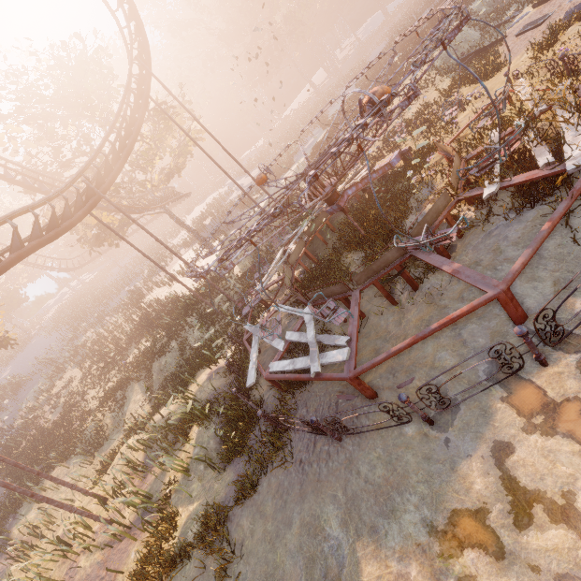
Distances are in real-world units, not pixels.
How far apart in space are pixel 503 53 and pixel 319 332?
52.0 feet

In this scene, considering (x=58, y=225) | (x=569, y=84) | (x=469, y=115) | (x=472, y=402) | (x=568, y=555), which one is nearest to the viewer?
(x=568, y=555)

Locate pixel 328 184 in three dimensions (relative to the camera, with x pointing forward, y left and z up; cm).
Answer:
(969, -125, 344)

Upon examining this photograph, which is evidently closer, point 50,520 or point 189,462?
point 189,462

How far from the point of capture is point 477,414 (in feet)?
16.0

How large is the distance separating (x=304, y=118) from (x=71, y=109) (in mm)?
37658

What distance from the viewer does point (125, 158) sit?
15.9 m

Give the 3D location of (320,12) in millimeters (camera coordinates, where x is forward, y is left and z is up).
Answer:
(71638, -7276, 67033)

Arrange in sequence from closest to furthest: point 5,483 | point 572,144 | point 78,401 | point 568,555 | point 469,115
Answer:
point 568,555 < point 572,144 < point 5,483 < point 469,115 < point 78,401

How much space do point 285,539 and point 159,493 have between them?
22.4 ft

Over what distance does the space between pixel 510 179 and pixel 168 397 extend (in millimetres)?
17307

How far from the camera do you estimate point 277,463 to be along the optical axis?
7367 millimetres

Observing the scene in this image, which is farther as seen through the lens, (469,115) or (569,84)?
(469,115)

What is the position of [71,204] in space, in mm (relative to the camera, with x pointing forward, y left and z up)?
(14754, 10808, 4261)

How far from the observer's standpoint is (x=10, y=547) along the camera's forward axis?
14.2 metres

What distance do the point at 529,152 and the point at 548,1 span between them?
1370 cm

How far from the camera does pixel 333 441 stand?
656 centimetres

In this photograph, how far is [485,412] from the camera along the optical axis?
4.83 meters

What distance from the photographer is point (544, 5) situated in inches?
562

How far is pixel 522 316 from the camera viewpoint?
17.2 ft

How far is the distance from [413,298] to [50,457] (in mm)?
24177

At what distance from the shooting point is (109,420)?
18.5m

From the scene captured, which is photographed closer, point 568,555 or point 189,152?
point 568,555
